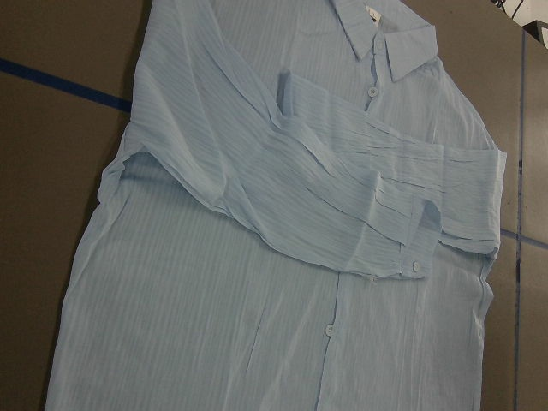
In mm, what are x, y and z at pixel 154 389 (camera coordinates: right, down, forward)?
(-100, 152, 333)

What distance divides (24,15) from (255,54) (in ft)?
0.685

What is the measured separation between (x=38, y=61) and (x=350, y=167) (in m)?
0.327

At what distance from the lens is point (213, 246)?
37.4cm

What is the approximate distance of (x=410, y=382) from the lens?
491 millimetres

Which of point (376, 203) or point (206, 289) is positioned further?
point (376, 203)

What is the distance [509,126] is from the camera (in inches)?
27.26

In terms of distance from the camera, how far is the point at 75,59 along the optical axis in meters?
0.326

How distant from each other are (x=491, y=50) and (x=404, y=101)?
27.0 centimetres

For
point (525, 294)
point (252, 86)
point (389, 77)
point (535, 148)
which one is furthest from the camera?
point (535, 148)

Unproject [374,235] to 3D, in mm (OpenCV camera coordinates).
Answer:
(122, 33, 485)

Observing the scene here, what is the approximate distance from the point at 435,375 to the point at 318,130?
13.92 inches

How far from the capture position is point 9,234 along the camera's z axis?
0.951ft

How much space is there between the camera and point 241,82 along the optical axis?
40.9cm

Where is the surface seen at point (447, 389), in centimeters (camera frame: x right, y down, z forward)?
(23.1, 24.3, 53.2)

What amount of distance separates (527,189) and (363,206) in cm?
41.0

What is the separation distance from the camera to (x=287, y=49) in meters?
0.444

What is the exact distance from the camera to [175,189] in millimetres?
360

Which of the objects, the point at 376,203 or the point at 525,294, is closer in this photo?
the point at 376,203

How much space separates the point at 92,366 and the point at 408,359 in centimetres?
36.3

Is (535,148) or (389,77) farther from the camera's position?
(535,148)

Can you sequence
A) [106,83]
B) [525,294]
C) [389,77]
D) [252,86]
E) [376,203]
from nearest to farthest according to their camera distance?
[106,83]
[252,86]
[376,203]
[389,77]
[525,294]

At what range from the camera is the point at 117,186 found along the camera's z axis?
0.333 m
